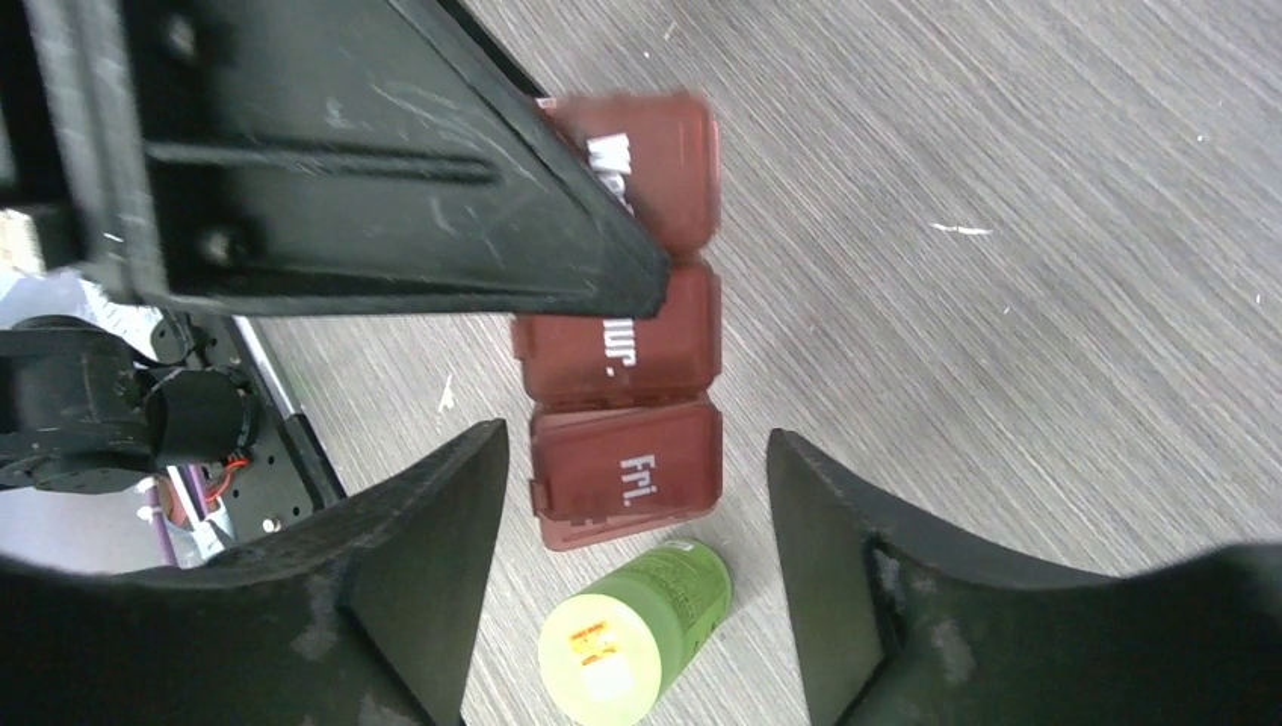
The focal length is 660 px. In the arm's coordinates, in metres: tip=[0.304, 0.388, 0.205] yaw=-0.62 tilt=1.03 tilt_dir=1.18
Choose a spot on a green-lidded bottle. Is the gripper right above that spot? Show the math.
Green-lidded bottle: at (635, 636)
Where the gripper would land: (631, 439)
Offset right in the picture ≈ -0.032 m
Offset up in the picture ≈ -0.070 m
Picture right, in the arm's axes = (cos(yaw), sin(yaw)) = (cos(-0.62), sin(-0.62)) = (0.814, -0.581)
Picture up, in the arm's axes = (-sin(yaw), cos(yaw)) = (0.581, 0.814)
Move = offset right · picture right + offset up · picture up = -0.032 · (0.814, -0.581) + (-0.070) · (0.581, 0.814) = (-0.067, -0.038) m
Target = tip + move = (0.304, 0.388) + (-0.067, -0.038) = (0.237, 0.350) m
Distance to move = √((-0.067)² + (-0.038)²) = 0.077 m
Lined up (within 0.02 m)? 0.077 ≥ 0.02, so no
